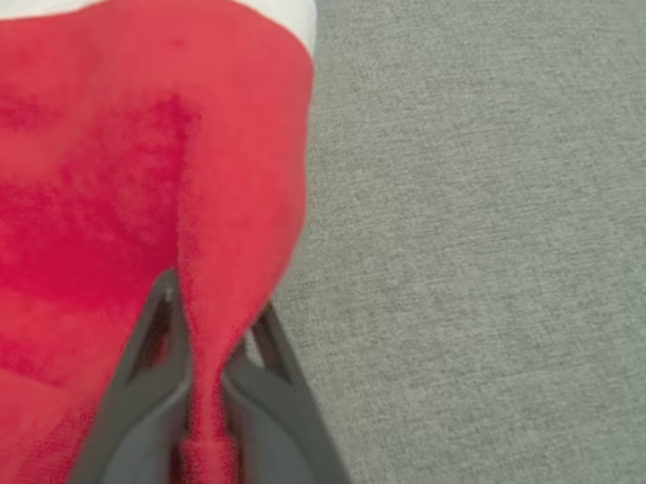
How much further from the camera does point (348,118) appear to be than point (550,399)? -> Around 3.4cm deeper.
Let me know whether point (344,298) is farther from the camera than 37cm. -> nope
Is point (578,472) out past 42cm from the camera? -> nope
Range to point (409,315)? -> It's 19.9cm away.
please estimate depth for point (477,144) -> Close to 23.9cm.
What's the distance to point (458,36) from the camera position? -> Maybe 26.6cm.
Please compute the straight-line distance between point (344,298) and point (348,118). -> About 6.9cm.
